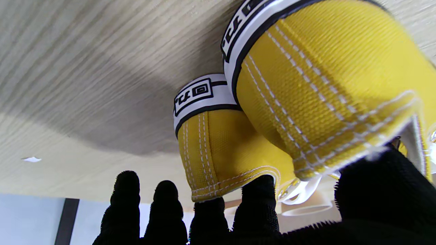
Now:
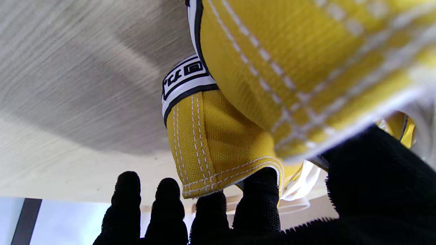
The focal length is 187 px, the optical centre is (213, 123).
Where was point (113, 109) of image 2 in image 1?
[161, 128]
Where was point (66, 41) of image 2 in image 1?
[138, 85]
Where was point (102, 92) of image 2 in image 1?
[155, 117]
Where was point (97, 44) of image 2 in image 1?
[159, 86]
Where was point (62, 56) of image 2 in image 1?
[132, 95]
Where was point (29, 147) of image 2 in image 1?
[89, 158]
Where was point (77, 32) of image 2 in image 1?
[146, 80]
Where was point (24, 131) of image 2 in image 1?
[89, 147]
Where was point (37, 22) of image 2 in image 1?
[121, 76]
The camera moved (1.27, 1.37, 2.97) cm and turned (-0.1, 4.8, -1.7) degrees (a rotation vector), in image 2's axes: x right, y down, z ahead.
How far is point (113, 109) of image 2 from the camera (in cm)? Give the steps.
Match in image 1: (161, 128)
Lens distortion: small
Without the rotation = (161, 128) rotated by (0.1, -4.8, 1.7) degrees = (144, 126)
Parallax in x = 144 - 113 = 31 px
Pixels from centre = 144 - 213 = -69 px
Depth = (focal length * move right - pixels from centre * move ahead) / parallax = (187 * 1.27 - (-69) * 2.97) / 31 = (237.49 - (-204.93)) / 31 = 442.42 / 31 = 14.3 cm
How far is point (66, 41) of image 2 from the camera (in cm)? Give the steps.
Match in image 1: (138, 85)
Lens distortion: small
Without the rotation = (138, 85) rotated by (0.1, -4.8, 1.7) degrees = (120, 81)
Parallax in x = 120 - 66 = 54 px
Pixels from centre = 120 - 213 = -93 px
Depth = (focal length * move right - pixels from centre * move ahead) / parallax = (187 * 1.27 - (-93) * 2.97) / 54 = (237.49 - (-276.21)) / 54 = 513.7 / 54 = 9.5 cm
